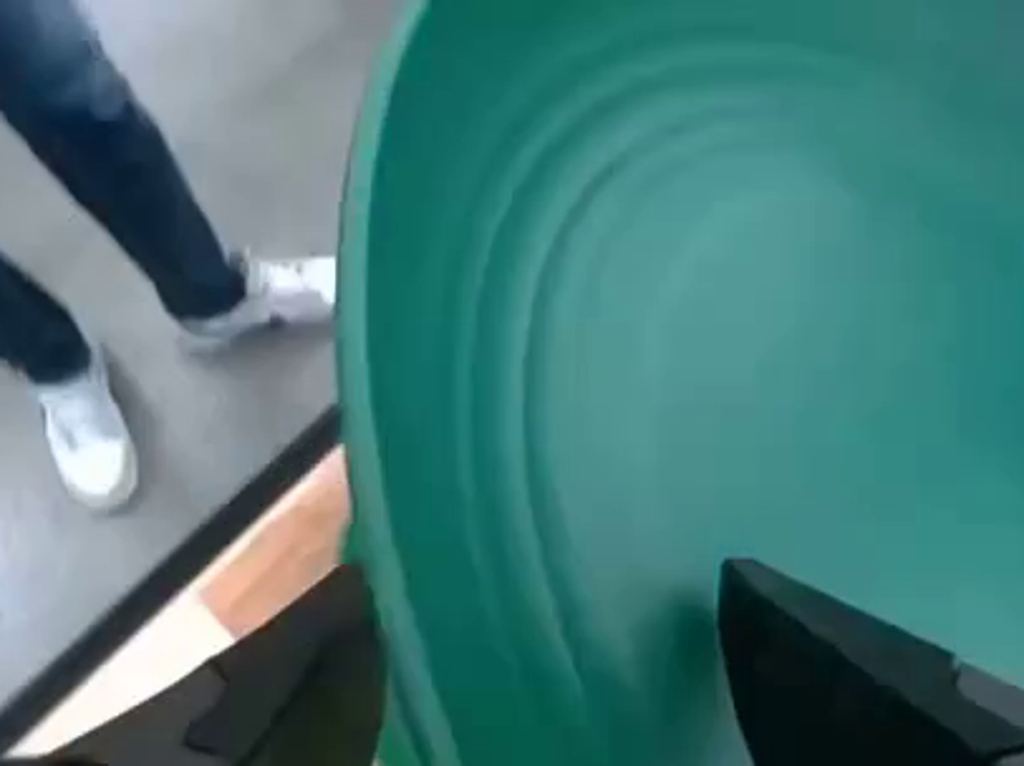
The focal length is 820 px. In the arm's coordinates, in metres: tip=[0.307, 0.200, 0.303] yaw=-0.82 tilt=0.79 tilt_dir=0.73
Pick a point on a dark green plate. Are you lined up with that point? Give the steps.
Dark green plate: at (810, 265)
Spot straight below the gripper: (558, 597)
Error right in the picture ≈ 0.047 m
Error up in the picture ≈ 0.061 m
Picture right, in the arm's axes = (cos(yaw), sin(yaw)) = (cos(-0.82), sin(-0.82)) = (0.682, -0.731)
Picture up, in the arm's axes = (-sin(yaw), cos(yaw)) = (0.731, 0.682)
Move = error right * picture right + error up * picture up = 0.047 * (0.682, -0.731) + 0.061 * (0.731, 0.682) = (0.077, 0.007) m
New position = tip + move = (0.307, 0.200) + (0.077, 0.007) = (0.384, 0.207) m
Distance to move = sqrt(0.077^2 + 0.007^2) = 0.077 m
Lined up (within 0.02 m)? 0.077 >= 0.02, so no
